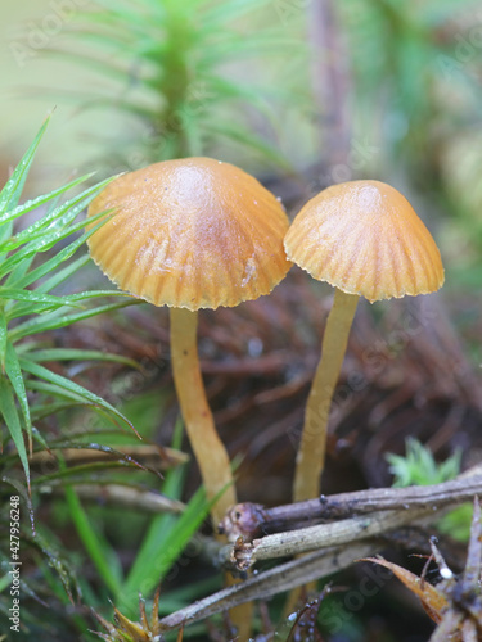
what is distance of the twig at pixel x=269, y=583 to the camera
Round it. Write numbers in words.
Three inches.
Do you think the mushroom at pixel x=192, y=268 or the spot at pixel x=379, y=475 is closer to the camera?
The mushroom at pixel x=192, y=268.
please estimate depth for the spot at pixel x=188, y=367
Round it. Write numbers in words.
Three inches.
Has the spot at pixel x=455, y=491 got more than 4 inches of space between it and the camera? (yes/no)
No.
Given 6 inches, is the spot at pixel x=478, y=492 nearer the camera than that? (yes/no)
Yes.
